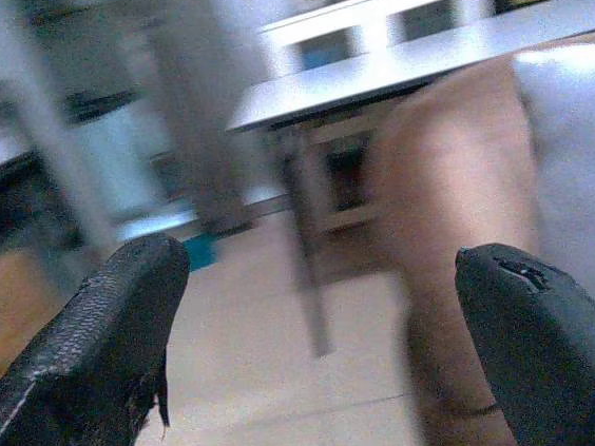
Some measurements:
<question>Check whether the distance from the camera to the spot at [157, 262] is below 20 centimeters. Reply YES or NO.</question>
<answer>YES.</answer>
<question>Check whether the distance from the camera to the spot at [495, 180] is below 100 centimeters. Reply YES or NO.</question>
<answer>YES.</answer>
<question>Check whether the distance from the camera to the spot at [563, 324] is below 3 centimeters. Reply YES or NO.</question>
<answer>NO.</answer>
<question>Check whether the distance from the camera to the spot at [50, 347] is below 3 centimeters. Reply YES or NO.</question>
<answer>NO.</answer>
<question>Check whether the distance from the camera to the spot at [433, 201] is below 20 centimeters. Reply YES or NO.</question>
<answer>NO.</answer>
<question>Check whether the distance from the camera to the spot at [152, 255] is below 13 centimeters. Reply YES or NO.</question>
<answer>YES.</answer>
